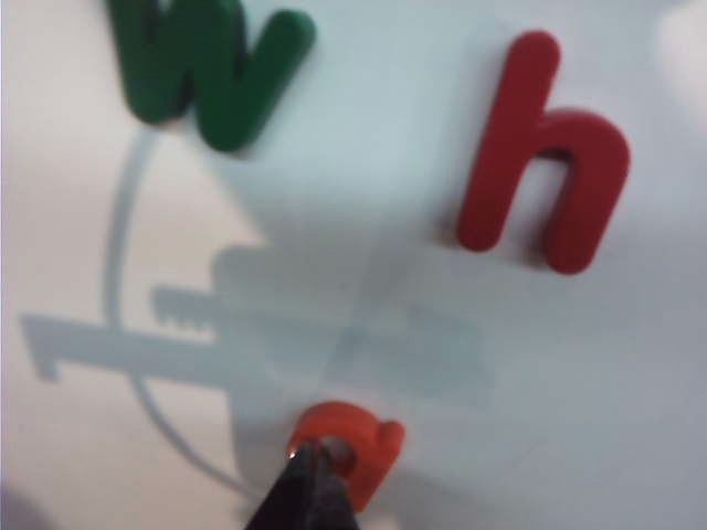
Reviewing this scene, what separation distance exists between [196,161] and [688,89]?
7.7 cm

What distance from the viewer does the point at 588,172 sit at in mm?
70

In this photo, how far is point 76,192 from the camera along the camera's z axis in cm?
9.8

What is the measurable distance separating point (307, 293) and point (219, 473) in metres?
0.06

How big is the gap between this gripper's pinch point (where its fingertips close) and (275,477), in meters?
0.03

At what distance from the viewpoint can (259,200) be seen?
0.294 feet

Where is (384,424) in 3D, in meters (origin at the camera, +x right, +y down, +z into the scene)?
(0.005, 0.033, 0.103)

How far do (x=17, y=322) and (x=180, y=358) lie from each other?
0.04m

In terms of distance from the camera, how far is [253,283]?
97mm

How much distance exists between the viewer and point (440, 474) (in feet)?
0.35

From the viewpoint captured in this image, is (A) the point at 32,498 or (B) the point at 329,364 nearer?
(B) the point at 329,364

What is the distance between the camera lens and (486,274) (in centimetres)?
8.5

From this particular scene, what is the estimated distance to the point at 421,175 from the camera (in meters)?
0.08

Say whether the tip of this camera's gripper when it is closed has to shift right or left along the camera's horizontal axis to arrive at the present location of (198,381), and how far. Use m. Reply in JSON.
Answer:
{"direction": "left", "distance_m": 0.027}

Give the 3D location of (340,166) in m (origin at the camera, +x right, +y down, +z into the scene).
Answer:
(-0.003, -0.016, 0.083)

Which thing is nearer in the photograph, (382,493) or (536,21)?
(536,21)

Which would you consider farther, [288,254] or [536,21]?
[288,254]

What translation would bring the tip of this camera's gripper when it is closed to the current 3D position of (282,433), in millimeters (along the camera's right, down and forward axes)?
(-8, 1, 16)

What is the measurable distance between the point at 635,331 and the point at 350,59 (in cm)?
6.3

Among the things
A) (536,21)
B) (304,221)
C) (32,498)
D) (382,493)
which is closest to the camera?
(536,21)

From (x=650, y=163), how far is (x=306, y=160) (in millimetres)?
52

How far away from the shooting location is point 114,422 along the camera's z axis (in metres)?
0.12

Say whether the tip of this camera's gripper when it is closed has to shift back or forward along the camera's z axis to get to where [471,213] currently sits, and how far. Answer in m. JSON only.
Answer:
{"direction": "back", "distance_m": 0.020}

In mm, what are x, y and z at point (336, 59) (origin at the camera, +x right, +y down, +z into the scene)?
(-4, -31, 77)

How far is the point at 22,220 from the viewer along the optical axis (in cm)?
10.4

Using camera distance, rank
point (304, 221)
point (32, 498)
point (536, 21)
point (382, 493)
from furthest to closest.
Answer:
point (32, 498), point (382, 493), point (304, 221), point (536, 21)

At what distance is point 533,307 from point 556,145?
29 mm
